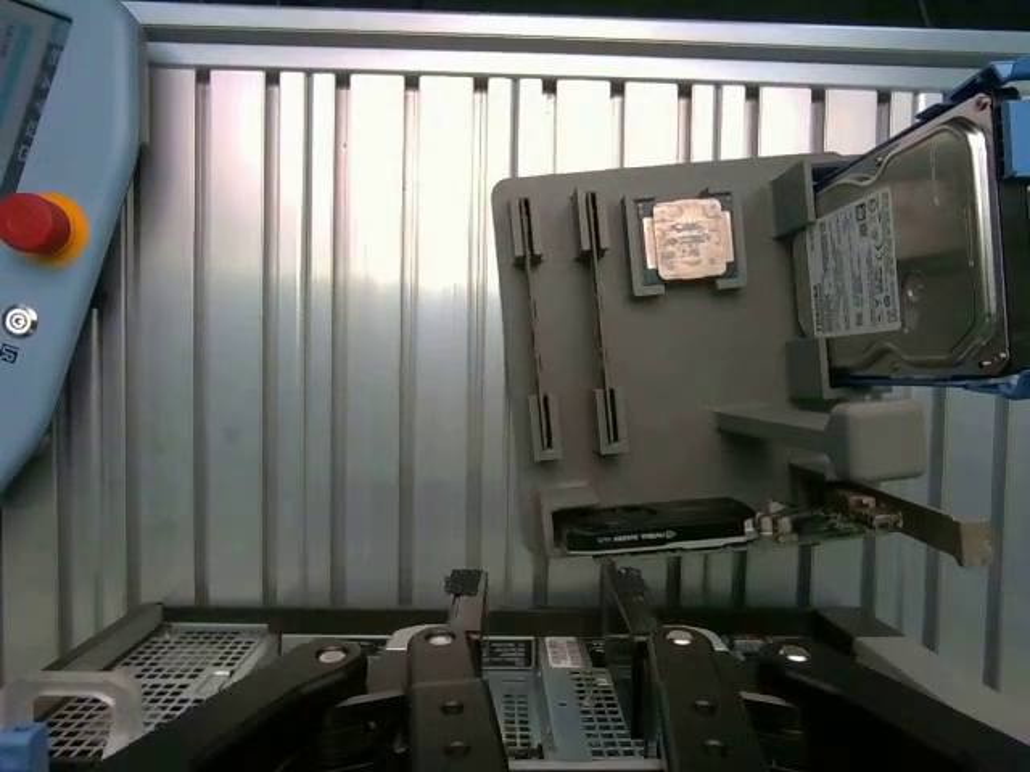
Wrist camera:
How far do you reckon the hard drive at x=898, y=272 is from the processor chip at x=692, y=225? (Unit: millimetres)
~112 millimetres.
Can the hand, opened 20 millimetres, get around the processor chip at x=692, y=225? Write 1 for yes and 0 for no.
0
